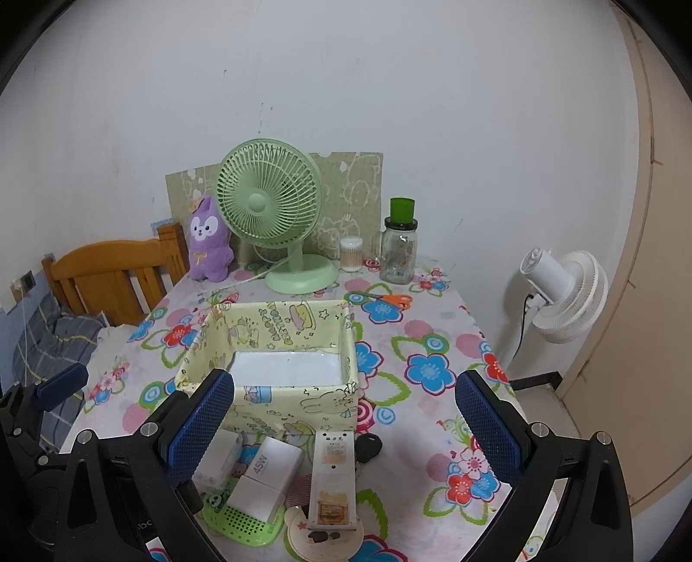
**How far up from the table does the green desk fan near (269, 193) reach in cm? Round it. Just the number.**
31

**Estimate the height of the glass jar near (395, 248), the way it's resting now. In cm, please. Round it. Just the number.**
13

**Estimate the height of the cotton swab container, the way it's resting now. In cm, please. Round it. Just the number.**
7

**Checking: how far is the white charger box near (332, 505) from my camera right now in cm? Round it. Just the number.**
19

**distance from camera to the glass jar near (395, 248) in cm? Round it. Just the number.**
56

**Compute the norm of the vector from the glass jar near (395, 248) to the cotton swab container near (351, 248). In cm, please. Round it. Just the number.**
11

